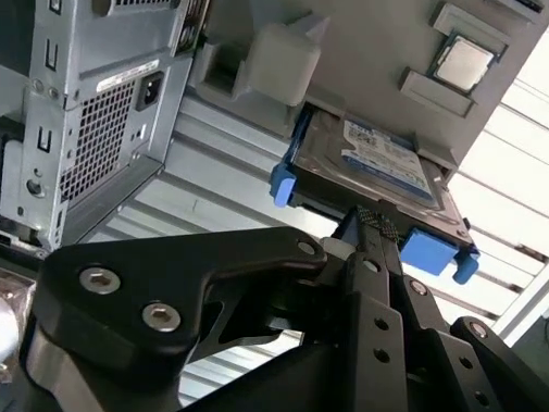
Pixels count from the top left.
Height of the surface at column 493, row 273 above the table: 0.0in
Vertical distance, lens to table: 14.0in
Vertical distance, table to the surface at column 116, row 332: 12.1in
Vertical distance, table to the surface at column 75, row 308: 12.0in
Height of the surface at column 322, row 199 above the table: 6.2in
